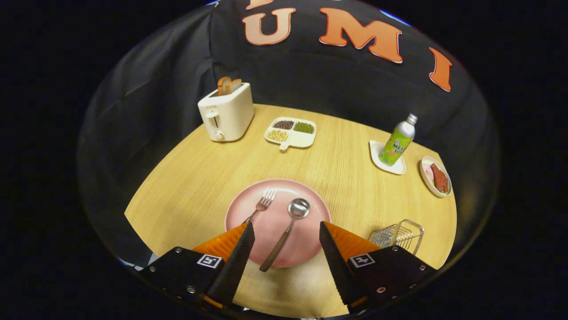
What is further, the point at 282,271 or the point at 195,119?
the point at 195,119

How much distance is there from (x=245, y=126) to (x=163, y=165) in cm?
35.1

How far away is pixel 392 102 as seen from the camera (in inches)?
18.39

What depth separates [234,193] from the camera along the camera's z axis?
319mm

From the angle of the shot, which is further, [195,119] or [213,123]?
[195,119]

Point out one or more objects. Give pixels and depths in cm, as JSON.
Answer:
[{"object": "desk", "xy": [346, 169], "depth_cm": 37.7}]

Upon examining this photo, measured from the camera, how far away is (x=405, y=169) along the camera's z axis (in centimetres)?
35.5

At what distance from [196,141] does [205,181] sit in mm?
227

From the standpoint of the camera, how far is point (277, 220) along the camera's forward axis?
0.895ft

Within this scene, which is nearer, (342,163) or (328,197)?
(328,197)

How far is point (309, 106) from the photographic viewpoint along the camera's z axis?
0.692 meters

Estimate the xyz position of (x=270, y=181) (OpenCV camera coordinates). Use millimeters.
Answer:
(-38, 39, 316)

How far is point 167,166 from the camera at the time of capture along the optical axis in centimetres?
37.4

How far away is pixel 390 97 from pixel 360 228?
0.613 meters

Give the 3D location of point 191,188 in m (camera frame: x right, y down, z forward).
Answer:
(-0.255, 0.069, 0.323)

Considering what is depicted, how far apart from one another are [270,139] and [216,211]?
27.8cm

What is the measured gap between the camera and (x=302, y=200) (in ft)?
0.970

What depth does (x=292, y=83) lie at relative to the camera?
0.614m
